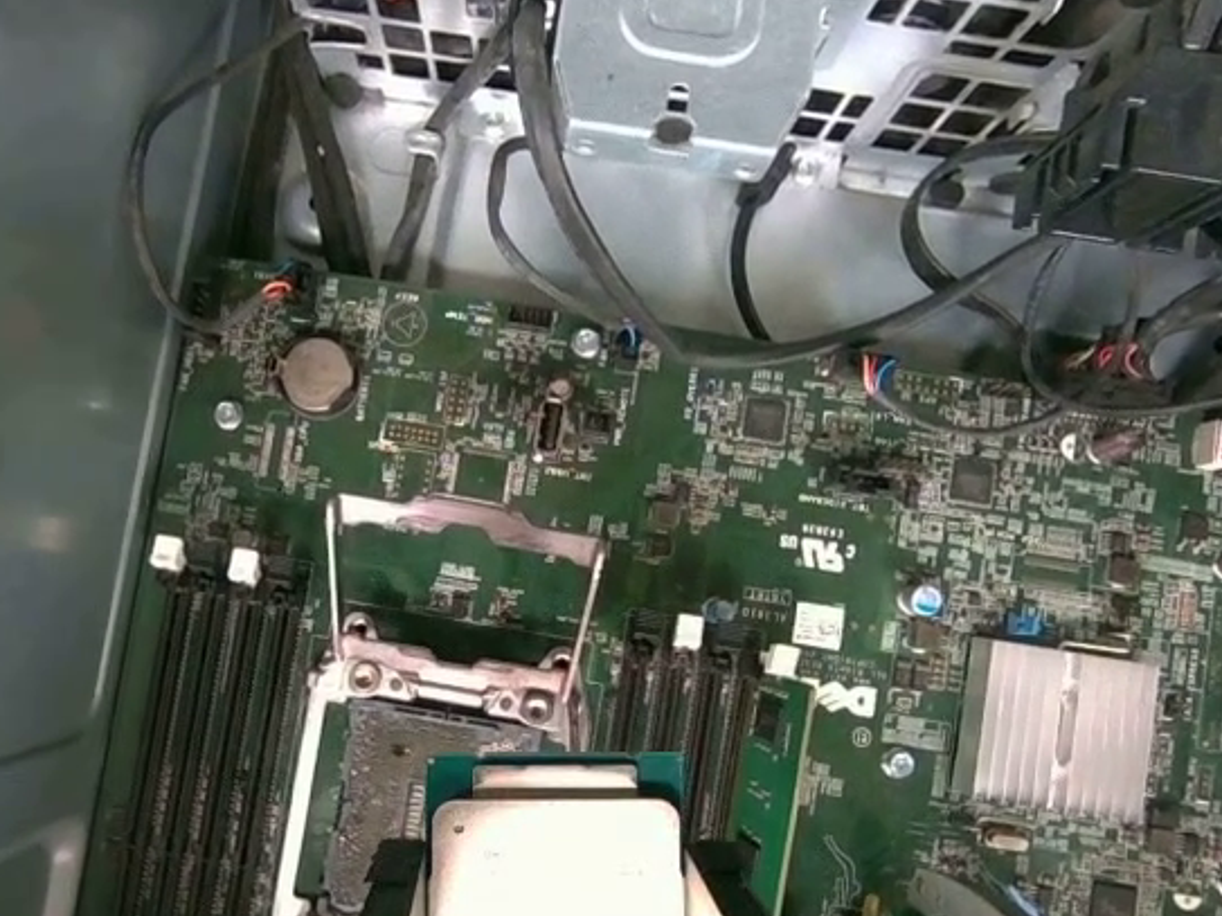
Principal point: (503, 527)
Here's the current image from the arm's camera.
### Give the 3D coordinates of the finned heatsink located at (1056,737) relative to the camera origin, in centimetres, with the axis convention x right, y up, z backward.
(14.2, -5.4, -22.7)

